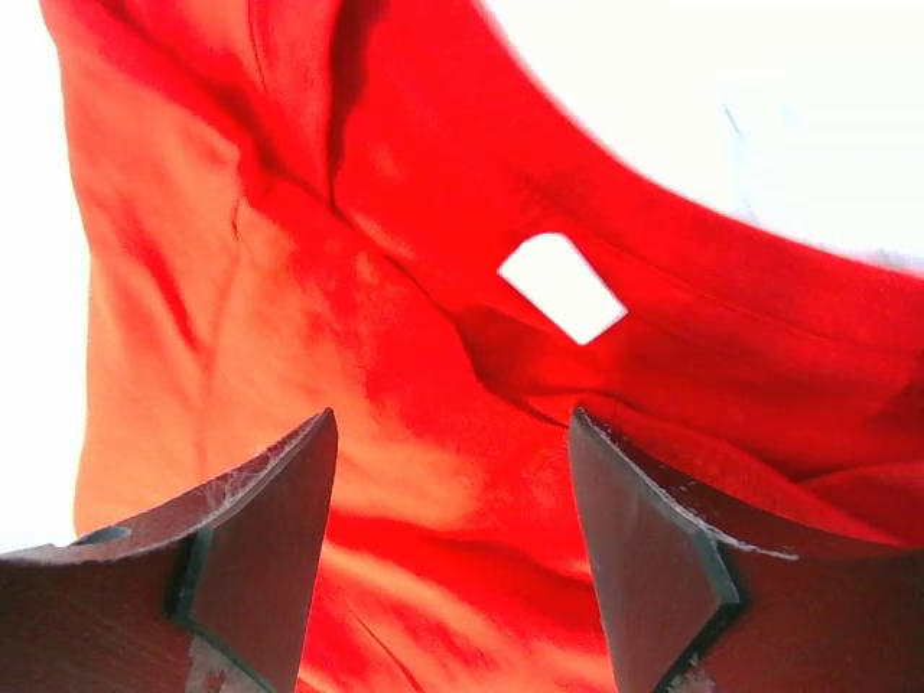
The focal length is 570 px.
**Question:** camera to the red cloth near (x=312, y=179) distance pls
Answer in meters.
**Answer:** 0.149

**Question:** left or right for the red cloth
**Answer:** left

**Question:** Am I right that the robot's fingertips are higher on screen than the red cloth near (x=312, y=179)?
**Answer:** no

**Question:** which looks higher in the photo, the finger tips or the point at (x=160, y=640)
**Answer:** the finger tips

